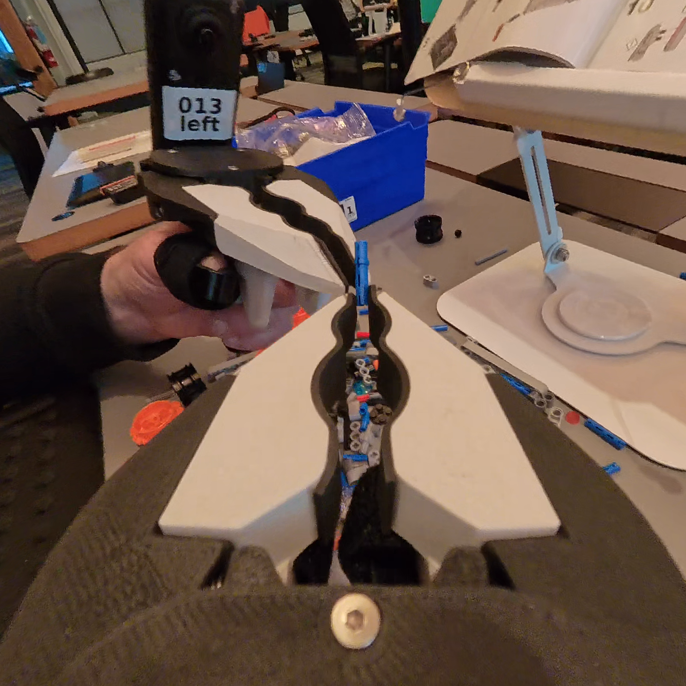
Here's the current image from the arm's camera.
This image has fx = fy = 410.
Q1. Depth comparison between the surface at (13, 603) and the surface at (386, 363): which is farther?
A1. the surface at (13, 603)

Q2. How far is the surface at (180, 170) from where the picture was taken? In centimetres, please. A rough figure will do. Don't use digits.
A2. twenty-one centimetres

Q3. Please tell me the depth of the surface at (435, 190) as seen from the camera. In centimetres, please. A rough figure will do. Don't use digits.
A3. fifty-six centimetres

